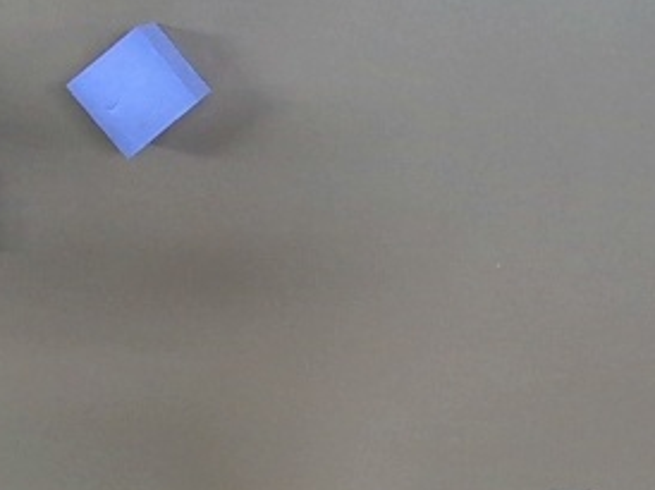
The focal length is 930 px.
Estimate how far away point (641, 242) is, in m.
0.66
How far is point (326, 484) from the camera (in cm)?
69.9
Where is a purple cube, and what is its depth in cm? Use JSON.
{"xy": [139, 87], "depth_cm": 57.7}
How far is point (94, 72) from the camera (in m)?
0.58
